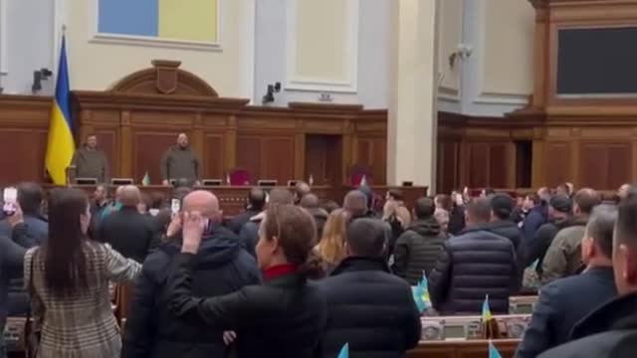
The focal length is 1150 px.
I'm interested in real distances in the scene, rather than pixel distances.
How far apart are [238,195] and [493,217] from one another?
26.8 feet

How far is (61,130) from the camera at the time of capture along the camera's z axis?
58.0ft

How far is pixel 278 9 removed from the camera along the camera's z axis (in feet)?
67.8

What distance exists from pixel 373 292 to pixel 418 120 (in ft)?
52.0

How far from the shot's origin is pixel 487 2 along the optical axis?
22.8 meters

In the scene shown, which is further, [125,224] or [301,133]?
[301,133]

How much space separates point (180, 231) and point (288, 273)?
1.75 ft

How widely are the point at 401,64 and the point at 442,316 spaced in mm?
14913

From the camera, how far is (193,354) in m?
4.27

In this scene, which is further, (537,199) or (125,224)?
(537,199)

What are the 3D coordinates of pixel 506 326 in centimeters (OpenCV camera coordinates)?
(99, 78, 605)

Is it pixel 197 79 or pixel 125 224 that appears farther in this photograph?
pixel 197 79

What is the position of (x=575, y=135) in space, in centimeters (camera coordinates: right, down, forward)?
(492, -83, 2195)

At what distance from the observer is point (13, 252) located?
540 centimetres

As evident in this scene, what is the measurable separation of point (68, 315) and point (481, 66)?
18.7 metres

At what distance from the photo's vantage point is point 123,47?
19078 mm

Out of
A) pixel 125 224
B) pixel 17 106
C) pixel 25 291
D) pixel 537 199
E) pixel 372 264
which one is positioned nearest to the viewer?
pixel 372 264

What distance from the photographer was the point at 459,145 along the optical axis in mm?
22484

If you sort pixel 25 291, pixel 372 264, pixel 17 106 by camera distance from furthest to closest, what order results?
pixel 17 106
pixel 25 291
pixel 372 264

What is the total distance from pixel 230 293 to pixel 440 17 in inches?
686

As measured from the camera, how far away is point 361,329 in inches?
184

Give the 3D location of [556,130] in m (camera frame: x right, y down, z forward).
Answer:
(4.58, -0.93, 22.05)

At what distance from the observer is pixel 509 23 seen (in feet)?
75.7
